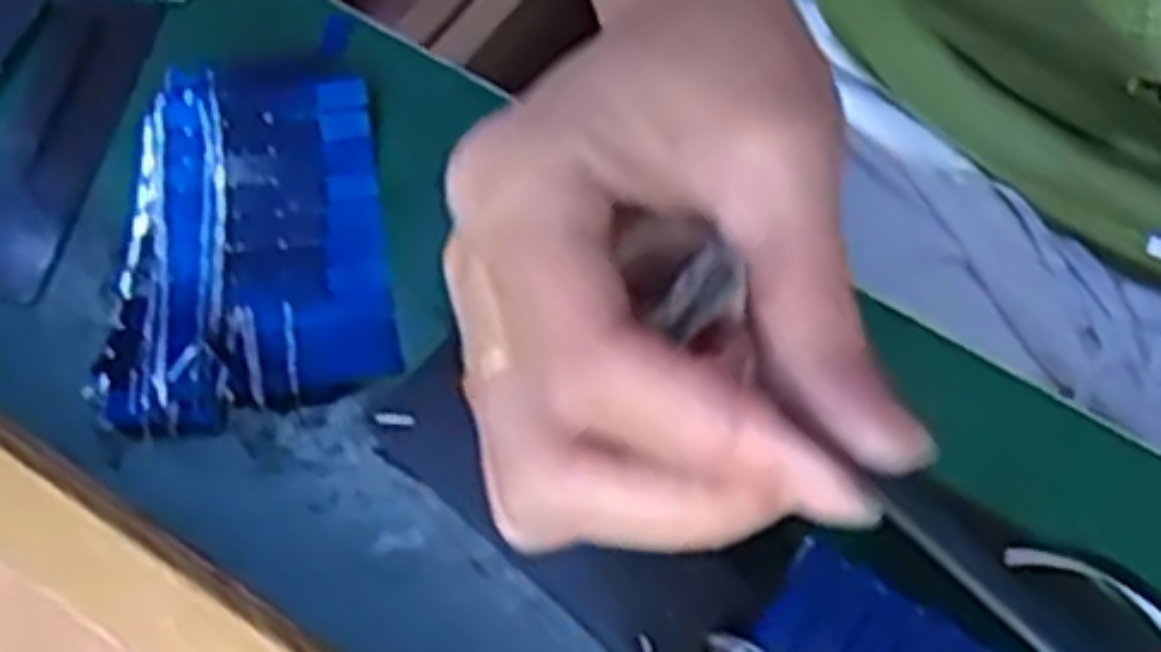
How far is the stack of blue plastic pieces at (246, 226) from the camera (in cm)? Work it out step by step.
Edge pixels: (216, 63), (216, 432)
Physical span ~ 9.6 cm
Apparent span = 432 - 63 = 369 px
Focal length ~ 1390 px
Distance = focal length * physical span / apparent span = 1390 * 9.6 / 369 = 36.2 cm
